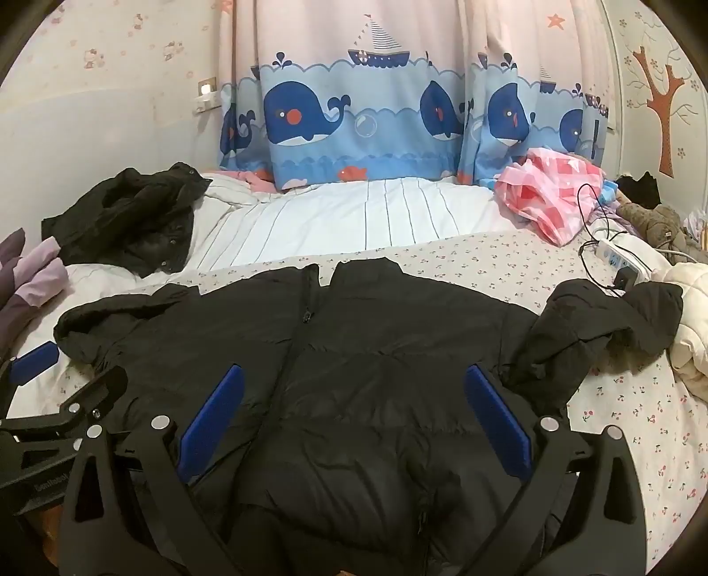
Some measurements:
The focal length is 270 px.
Work out how far pixel <508, 251> is from the camera's viewpoint. Roughly is fine.

51 cm.

Work out how far pixel <396, 361> is from the camera's viewpoint. Roughly is fine.

28 cm.

At what distance from the camera does pixel <154, 171> appear? Roughly is fine.

98 cm.

Can you measure pixel <508, 251> to pixel <487, 274>? Roughly is fine.

12 cm.

i need the depth for pixel <537, 269>
Roughly is fine.

45 cm.

Looking at this photo, what's the depth of pixel <472, 173>? Roughly is fine.

80 cm.

